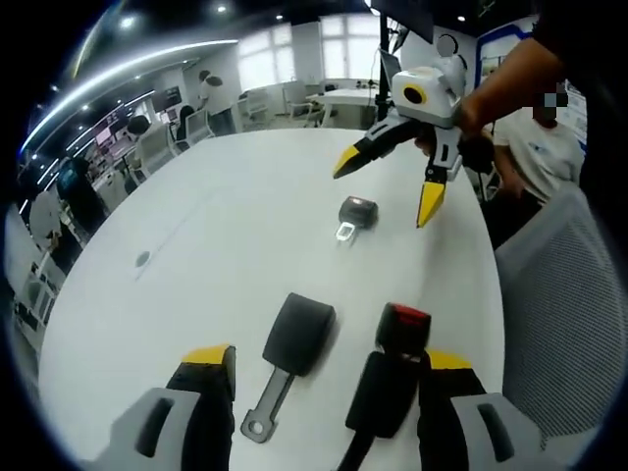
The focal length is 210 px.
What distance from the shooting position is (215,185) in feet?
1.460

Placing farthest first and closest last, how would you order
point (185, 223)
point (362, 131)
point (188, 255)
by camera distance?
point (362, 131) → point (185, 223) → point (188, 255)

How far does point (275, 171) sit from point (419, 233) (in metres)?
0.346

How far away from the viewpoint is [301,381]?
17.4cm

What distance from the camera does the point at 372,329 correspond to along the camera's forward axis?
205mm

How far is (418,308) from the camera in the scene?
21.4 cm

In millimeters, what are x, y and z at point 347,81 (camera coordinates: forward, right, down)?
(2634, 400, -2915)

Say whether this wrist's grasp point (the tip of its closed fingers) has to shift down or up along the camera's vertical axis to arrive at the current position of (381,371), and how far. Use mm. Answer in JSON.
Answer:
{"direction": "down", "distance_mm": 41}

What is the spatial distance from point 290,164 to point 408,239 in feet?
1.119

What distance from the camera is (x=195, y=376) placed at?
0.066 meters

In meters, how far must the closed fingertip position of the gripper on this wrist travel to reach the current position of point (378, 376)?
0.068

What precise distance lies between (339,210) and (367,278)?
0.447 feet

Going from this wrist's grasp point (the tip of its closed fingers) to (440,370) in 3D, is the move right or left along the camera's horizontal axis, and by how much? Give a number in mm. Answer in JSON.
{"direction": "right", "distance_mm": 51}

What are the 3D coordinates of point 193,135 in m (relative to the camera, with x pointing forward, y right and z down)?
(2.016, -1.722, -1.546)

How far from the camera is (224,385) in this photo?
0.069m

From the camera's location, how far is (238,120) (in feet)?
9.188

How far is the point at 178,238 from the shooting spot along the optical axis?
32.8 cm

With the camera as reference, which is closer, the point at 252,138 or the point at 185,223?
the point at 185,223

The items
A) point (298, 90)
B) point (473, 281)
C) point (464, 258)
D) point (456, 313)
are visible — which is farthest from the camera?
point (298, 90)

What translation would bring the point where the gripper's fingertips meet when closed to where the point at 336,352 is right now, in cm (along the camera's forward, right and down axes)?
(7.6, 0.8, 4.2)

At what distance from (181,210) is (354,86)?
140.63 inches

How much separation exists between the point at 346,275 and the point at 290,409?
0.547ft

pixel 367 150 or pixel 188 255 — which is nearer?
pixel 367 150

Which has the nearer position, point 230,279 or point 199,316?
point 199,316

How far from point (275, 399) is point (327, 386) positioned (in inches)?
2.08

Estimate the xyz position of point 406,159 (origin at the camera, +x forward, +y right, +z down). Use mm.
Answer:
(462, 210, -239)

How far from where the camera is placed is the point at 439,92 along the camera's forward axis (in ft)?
0.453
